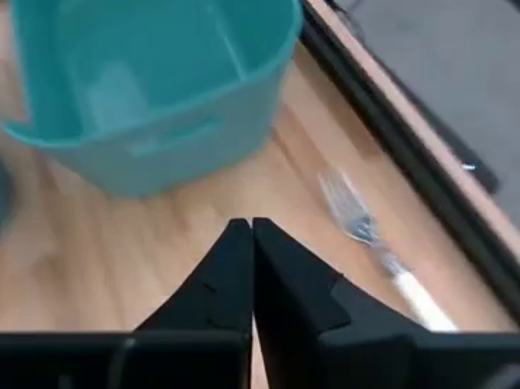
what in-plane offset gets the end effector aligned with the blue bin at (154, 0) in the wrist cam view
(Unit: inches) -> left: 2.7 in, up: 1.6 in
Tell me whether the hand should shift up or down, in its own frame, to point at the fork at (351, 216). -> down
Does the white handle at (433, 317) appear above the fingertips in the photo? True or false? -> false
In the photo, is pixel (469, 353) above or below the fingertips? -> below
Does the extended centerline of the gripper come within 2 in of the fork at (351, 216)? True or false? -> false
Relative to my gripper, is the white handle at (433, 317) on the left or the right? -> right
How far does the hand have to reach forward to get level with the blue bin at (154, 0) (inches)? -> 14.6 in
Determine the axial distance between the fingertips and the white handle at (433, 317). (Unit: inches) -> 5.3 in
